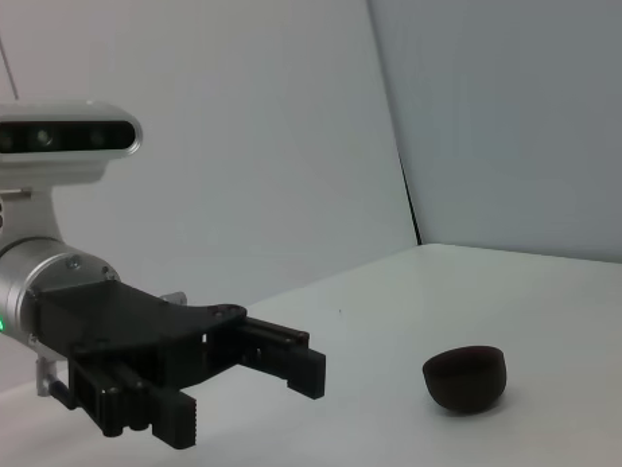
Tell me: the teacup @ (x=467, y=377) or the spot at pixel (x=527, y=220), which is nearer the camera? Reply in plain English.
=> Of the teacup @ (x=467, y=377) and the spot at pixel (x=527, y=220), the lower depth value goes to the teacup @ (x=467, y=377).
Which is at less depth: the spot at pixel (x=18, y=316) or the spot at pixel (x=275, y=90)? Reply in plain English.
=> Comparing the spot at pixel (x=18, y=316) with the spot at pixel (x=275, y=90), the nearer to the camera is the spot at pixel (x=18, y=316).
I'm wondering how far the spot at pixel (x=349, y=88) is from the teacup @ (x=467, y=377). (in m) Reply in plain English.
=> In the real scene, the teacup @ (x=467, y=377) and the spot at pixel (x=349, y=88) are separated by 0.544m, point to point.
Is the spot at pixel (x=488, y=420) more remote from the camera than the spot at pixel (x=67, y=6)?
=> no
What is the true 3D distance from the spot at pixel (x=520, y=10) to the spot at pixel (x=18, y=316), in m? Reply in plain English.
=> A string stretched from the spot at pixel (x=520, y=10) to the spot at pixel (x=18, y=316) would measure 0.533m.
The spot at pixel (x=349, y=88) — depth, in m? Reply in plain English.
=> From the viewpoint of this photo, the spot at pixel (x=349, y=88) is 0.959m away.
How much is the distance from the spot at pixel (x=488, y=420) to the spot at pixel (x=527, y=220), in m? Reply in plain English.
=> The estimated distance from the spot at pixel (x=527, y=220) to the spot at pixel (x=488, y=420) is 0.387m.
